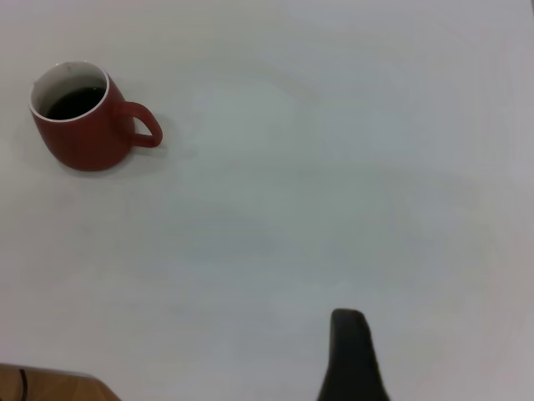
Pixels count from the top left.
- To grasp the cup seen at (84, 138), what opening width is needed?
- 9.1 cm.
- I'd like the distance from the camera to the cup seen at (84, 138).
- 51.6 cm.
